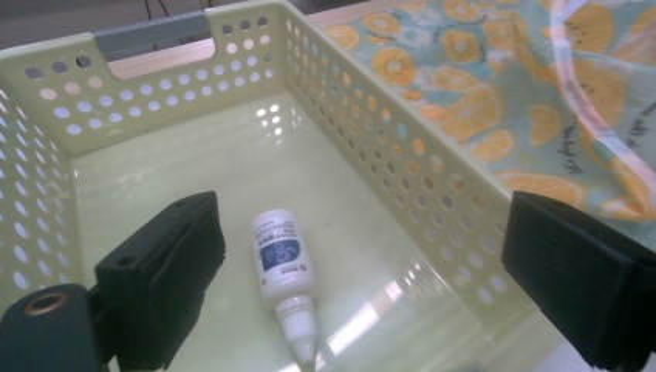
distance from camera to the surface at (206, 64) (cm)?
28cm from the camera.
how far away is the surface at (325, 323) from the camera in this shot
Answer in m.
Somewhere near 0.19m.
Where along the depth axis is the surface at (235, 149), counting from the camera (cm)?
I'd say 28cm.
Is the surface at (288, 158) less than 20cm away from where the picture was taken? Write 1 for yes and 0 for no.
0
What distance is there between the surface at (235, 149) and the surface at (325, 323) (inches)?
That's roughly 6in.
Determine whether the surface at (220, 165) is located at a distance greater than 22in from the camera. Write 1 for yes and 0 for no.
0
